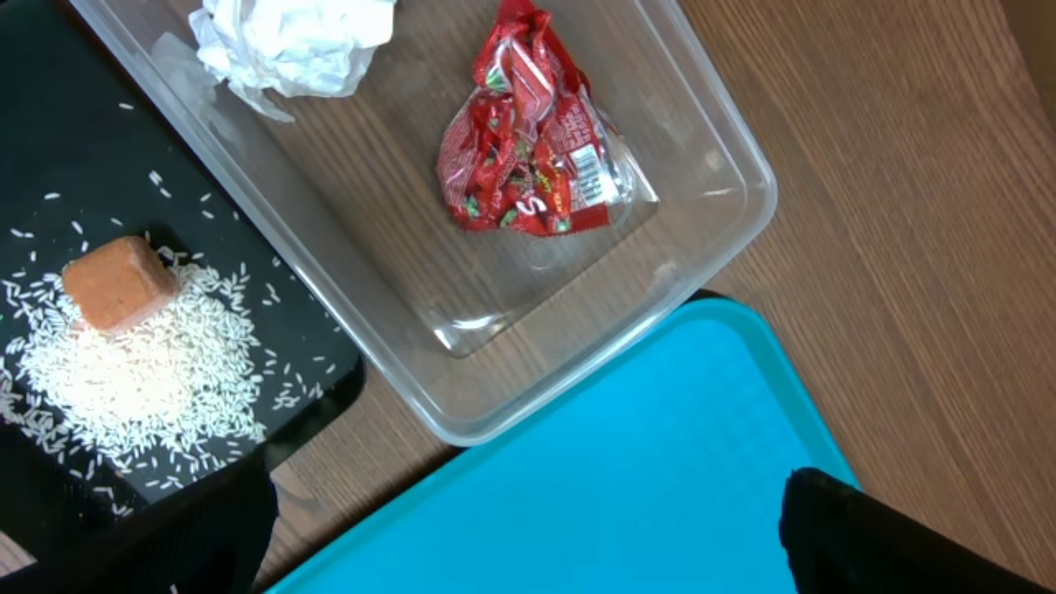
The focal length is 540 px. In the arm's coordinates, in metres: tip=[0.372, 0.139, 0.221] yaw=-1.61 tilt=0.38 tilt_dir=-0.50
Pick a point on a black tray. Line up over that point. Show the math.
Black tray: at (86, 147)
Going straight down, the gripper lands at: (460, 311)
Error right in the image ≈ -0.190 m
Error up in the image ≈ 0.088 m
Image right, in the arm's axes = (cos(yaw), sin(yaw)) = (cos(-1.61), sin(-1.61)) = (-0.039, -0.999)
Image up, in the arm's axes = (-sin(yaw), cos(yaw)) = (0.999, -0.039)
Move = error right × image right + error up × image up = -0.190 × (-0.039, -0.999) + 0.088 × (0.999, -0.039) = (0.095, 0.186) m
New position = tip + move = (0.372, 0.139) + (0.095, 0.186) = (0.467, 0.325) m
Length of the move = √(0.095² + 0.186²) = 0.209 m
Lined up to begin with (within 0.02 m)? 0.209 ≥ 0.02, so no
